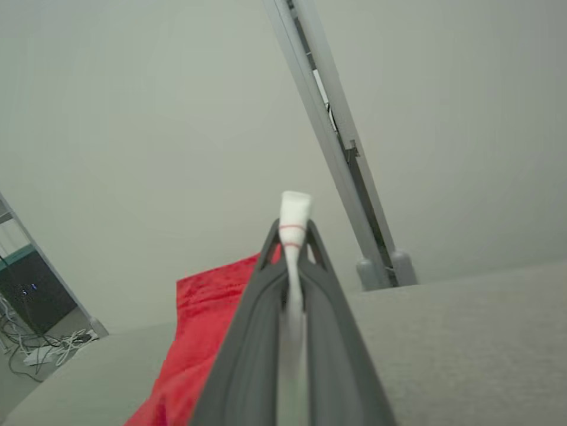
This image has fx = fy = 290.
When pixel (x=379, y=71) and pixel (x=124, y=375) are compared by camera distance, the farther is pixel (x=379, y=71).
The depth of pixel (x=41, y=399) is 445 mm.
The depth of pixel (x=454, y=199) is 532 mm.
